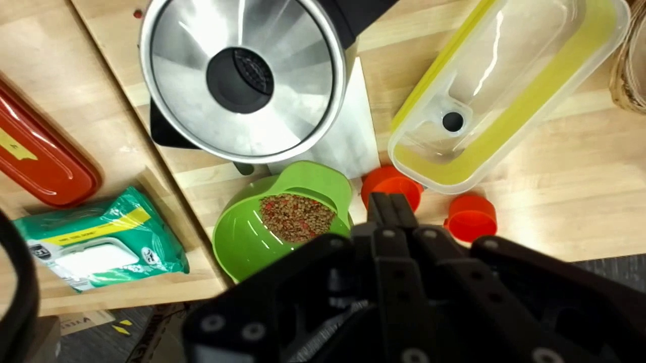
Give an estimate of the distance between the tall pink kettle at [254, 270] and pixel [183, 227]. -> tall pink kettle not found
From this vantage point, how far off is pixel [342, 189]? -> 46.3 cm
How far into the scene is the green bowl, counting from the camera? -> 51.4 cm
Of the two, pixel [454, 218] and pixel [199, 75], which is closest to the camera? -> pixel [199, 75]
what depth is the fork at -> fork not visible
